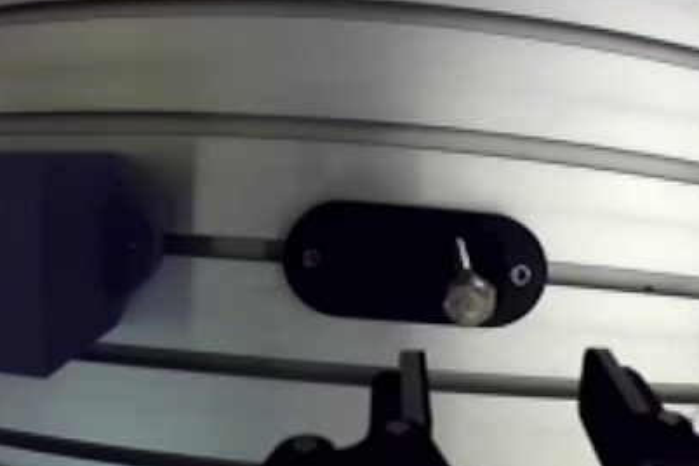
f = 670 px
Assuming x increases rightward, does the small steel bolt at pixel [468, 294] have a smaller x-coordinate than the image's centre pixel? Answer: no
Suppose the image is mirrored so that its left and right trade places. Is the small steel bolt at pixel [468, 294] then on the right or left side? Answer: left
